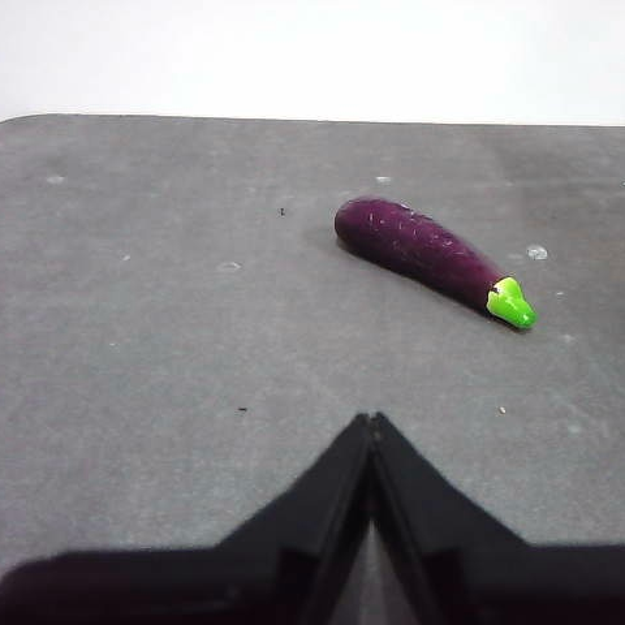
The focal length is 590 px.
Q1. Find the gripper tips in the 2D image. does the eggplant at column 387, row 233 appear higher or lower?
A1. higher

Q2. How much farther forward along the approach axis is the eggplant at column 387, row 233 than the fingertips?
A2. 11.6 inches

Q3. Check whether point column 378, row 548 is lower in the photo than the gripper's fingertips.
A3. yes

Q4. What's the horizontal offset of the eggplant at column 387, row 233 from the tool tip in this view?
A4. 0.5 inches to the right

